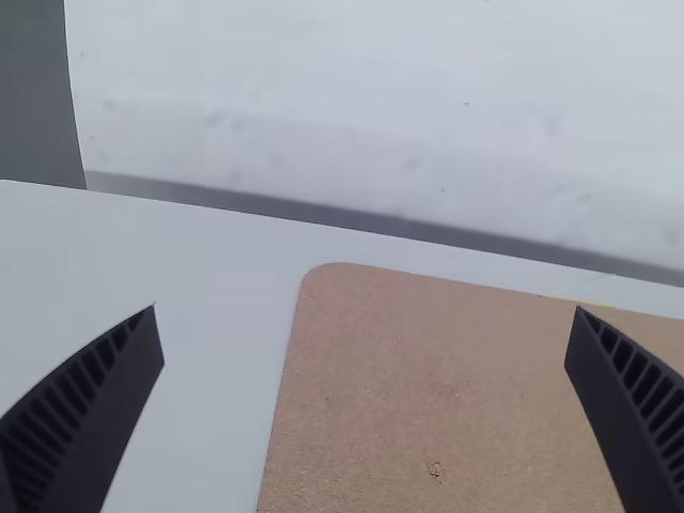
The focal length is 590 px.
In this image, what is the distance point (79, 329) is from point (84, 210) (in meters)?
0.146

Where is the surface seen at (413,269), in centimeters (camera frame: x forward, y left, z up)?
(53.7, -4.0, -0.3)

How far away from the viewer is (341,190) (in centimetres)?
86.8

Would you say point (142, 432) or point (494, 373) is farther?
point (494, 373)

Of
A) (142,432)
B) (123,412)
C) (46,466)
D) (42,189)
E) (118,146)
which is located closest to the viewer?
(46,466)

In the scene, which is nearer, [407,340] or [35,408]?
[35,408]

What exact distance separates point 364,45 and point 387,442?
493 mm

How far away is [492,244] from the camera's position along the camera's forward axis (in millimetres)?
920

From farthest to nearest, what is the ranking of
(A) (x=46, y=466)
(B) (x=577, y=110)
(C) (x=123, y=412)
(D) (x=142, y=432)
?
(B) (x=577, y=110) → (D) (x=142, y=432) → (C) (x=123, y=412) → (A) (x=46, y=466)

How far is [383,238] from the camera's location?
55.8cm

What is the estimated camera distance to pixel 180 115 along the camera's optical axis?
786mm

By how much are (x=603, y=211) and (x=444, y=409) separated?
546 millimetres

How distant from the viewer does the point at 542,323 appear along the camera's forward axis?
51.4 cm

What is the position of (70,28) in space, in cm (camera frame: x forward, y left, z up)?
(67.4, 42.9, 34.3)

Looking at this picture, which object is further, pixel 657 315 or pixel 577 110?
pixel 577 110

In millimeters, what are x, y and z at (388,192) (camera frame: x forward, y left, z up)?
(865, -29, 109)

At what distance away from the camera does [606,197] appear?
0.828 m

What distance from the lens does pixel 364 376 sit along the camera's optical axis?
0.450 metres

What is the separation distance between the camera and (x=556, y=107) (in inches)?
28.75

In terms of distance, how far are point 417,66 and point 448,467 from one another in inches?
19.79

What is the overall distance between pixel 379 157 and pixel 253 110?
0.189m

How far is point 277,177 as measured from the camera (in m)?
0.860

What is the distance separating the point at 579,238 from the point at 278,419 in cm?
64.6
